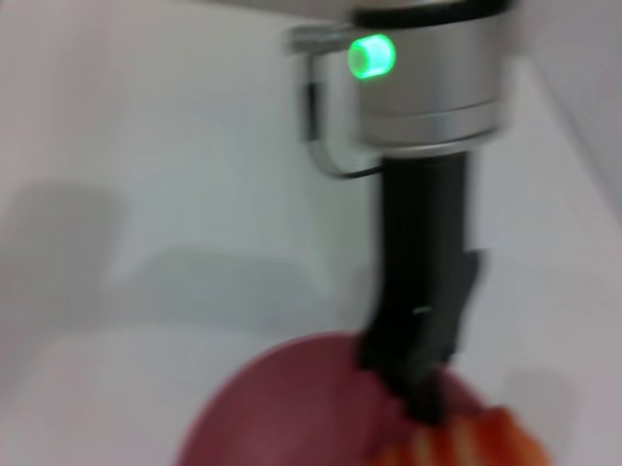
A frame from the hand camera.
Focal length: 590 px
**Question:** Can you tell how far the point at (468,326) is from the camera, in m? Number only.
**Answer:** 0.448

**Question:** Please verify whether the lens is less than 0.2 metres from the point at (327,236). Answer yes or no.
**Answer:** no

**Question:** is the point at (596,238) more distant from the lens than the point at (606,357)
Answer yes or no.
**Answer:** yes

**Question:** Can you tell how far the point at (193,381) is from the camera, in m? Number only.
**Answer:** 0.363

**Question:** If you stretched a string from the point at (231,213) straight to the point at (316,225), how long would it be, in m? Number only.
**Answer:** 0.068

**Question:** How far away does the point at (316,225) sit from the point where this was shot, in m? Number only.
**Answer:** 0.475

